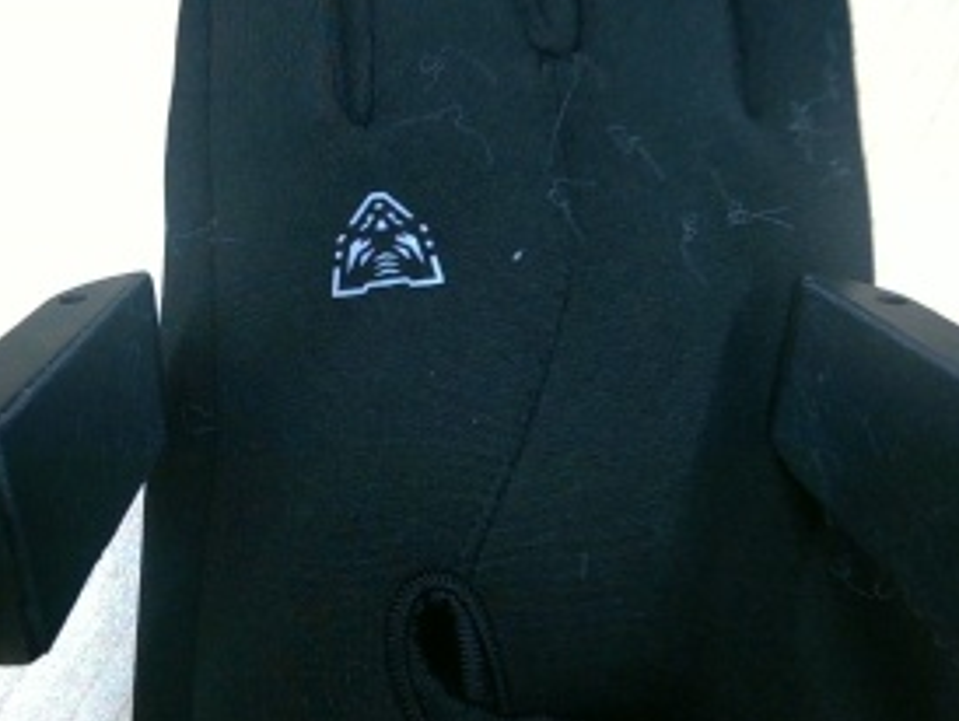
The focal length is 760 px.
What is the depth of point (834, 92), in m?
0.120
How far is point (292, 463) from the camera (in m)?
0.098
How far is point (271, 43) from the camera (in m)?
0.121
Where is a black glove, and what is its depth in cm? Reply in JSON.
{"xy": [498, 173], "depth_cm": 11.2}
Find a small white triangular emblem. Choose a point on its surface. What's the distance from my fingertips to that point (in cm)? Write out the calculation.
Where the fingertips would meet: at (484, 343), depth ≈ 11.2 cm
Small white triangular emblem: at (386, 243), depth ≈ 10.7 cm
Forward = object depth - fingertip depth = 10.7 - 11.2 = -0.5 cm
Right of the fingertips ≈ -1.4 cm
Down from the fingertips ≈ -1.4 cm
Distance = √(forward² + right² + down²) = √((-0.5)² + (-1.4)² + (-1.4)²) = 2.0 cm
